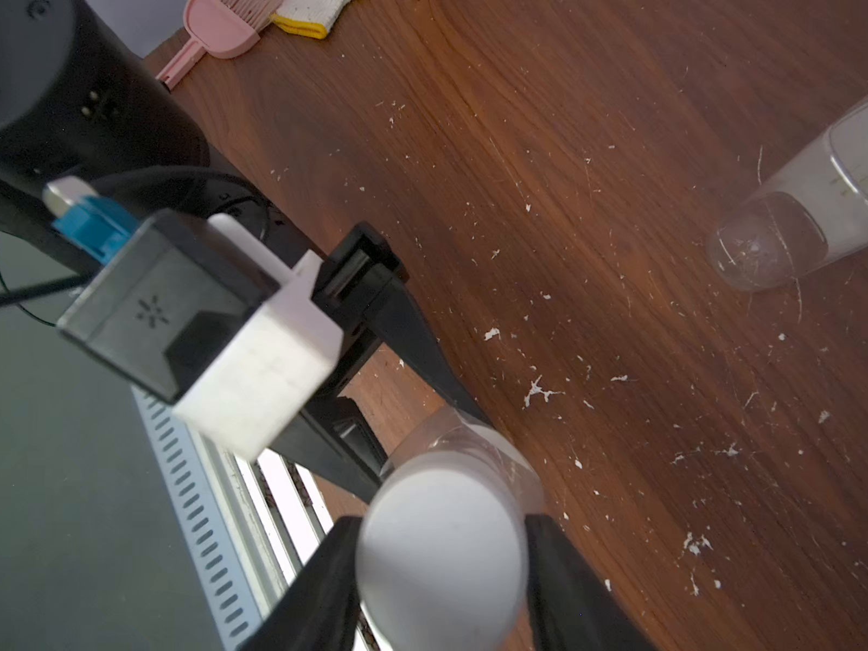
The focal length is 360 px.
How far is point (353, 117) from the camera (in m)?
0.389
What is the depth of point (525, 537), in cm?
8.1
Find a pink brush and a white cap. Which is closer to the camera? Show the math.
Pink brush: pixel (223, 23), depth ~ 43.0 cm
White cap: pixel (440, 552), depth ~ 7.9 cm
Compare the depths: 7.9 < 43.0
Closer to the camera: white cap
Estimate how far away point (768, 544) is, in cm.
25.7
